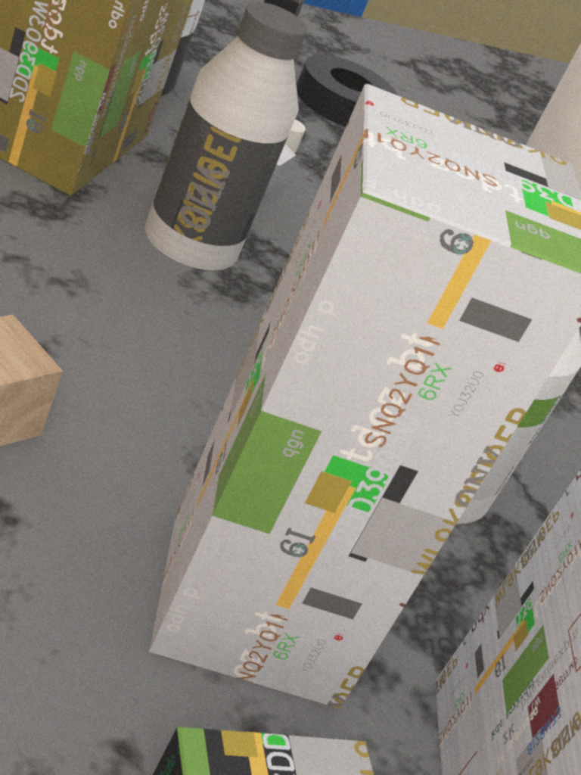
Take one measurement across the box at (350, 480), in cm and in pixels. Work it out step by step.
Real span: about 20.0 cm
Edge pixels: (261, 684), (502, 137)
Apparent span = sqrt((502 - 261)^2 + (684 - 137)^2) = 598 px
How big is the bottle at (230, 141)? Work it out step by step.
Real span: about 13.2 cm
Edge pixels: (185, 264), (279, 8)
Apparent span = sqrt((279 - 185)^2 + (264 - 8)^2) = 273 px
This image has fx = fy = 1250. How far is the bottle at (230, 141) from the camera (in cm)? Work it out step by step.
Distance = focal length * real span / apparent span = 1250 * 13.2 / 273 = 60.4 cm
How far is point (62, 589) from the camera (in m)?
0.434
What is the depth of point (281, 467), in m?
0.375
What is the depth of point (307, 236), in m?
0.388
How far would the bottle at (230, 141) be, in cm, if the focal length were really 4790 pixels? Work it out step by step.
Distance = focal length * real span / apparent span = 4790 * 13.2 / 273 = 231.6 cm
